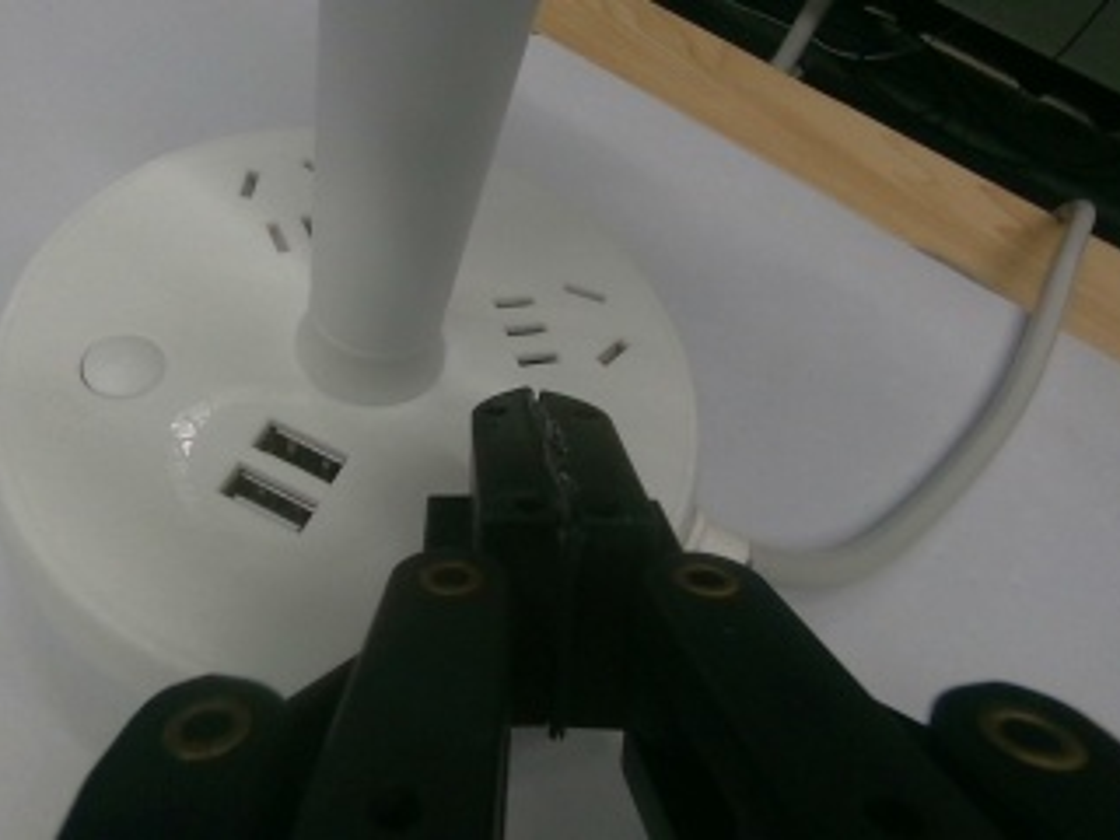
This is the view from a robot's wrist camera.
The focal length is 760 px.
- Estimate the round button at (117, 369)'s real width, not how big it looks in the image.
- 0.012 m
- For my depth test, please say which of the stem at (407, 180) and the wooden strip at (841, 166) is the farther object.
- the wooden strip
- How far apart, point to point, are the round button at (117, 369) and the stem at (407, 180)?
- 0.056 m
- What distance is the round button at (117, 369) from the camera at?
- 0.114 m
